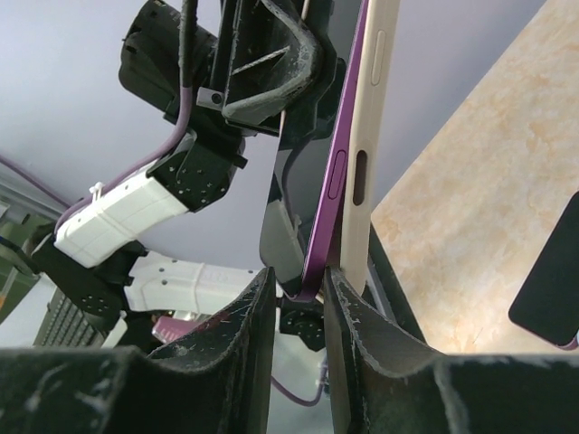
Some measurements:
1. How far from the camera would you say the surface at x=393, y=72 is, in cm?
68.0 cm.
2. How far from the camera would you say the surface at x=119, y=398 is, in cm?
3.6 cm.
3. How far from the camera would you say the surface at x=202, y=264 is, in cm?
51.4 cm.
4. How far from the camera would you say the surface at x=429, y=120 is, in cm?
72.0 cm.
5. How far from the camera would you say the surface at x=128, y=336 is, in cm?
73.5 cm.
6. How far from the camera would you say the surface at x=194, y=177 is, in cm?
35.3 cm.
